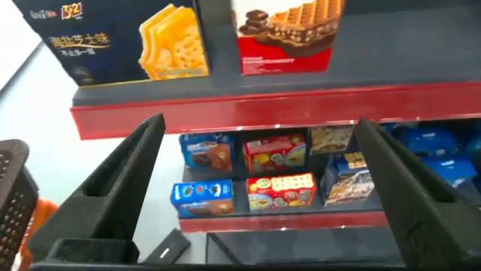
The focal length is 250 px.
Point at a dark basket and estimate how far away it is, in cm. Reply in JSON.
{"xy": [11, 196], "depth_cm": 29.9}
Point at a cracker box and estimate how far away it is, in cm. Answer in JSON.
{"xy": [128, 38], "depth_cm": 24.4}
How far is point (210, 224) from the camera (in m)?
0.59
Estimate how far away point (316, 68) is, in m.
0.27
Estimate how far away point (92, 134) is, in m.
0.30
